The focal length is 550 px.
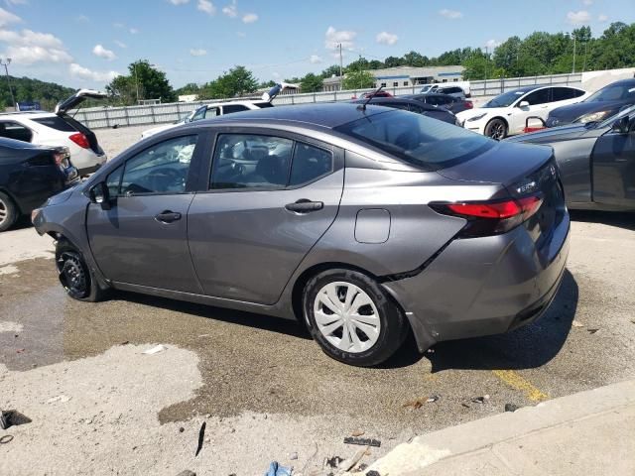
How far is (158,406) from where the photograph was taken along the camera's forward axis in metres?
3.27

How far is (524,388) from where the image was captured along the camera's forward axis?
316cm

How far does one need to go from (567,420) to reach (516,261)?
0.84 m

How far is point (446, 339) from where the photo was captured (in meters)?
3.19

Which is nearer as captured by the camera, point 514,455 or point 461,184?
point 514,455

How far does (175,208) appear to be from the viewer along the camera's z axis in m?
3.99

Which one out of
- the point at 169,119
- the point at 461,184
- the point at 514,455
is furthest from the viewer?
the point at 169,119

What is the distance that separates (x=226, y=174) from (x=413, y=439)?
214 cm

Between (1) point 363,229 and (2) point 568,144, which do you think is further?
(2) point 568,144

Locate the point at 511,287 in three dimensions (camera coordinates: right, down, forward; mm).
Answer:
(1053, 266, 2973)

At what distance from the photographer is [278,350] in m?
3.87

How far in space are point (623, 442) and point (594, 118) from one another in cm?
775

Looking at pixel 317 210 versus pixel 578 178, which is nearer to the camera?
pixel 317 210

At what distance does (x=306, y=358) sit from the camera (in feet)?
12.2

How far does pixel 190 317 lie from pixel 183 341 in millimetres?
451

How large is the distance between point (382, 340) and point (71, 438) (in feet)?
6.02

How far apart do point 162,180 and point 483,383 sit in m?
2.69

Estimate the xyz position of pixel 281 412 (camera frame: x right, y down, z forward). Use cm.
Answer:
(-21, 99, 313)

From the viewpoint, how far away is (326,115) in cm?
383

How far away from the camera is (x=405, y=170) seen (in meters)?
3.18

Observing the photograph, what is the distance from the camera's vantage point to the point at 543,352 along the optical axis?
3.55 m

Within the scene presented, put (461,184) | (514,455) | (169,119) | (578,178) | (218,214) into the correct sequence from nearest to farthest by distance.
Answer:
(514,455) < (461,184) < (218,214) < (578,178) < (169,119)

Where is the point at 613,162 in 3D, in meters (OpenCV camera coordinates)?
(3.12, -0.80, 5.77)
